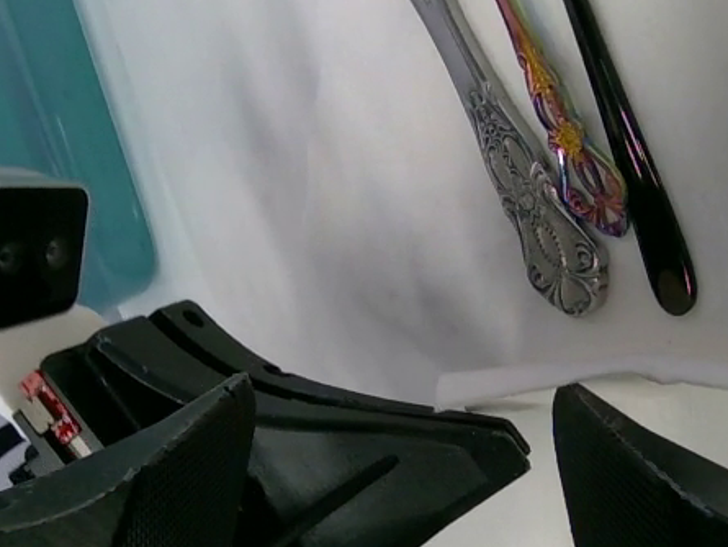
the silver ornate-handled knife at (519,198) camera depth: 177 mm
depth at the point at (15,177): 190 mm
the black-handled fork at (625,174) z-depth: 148 mm
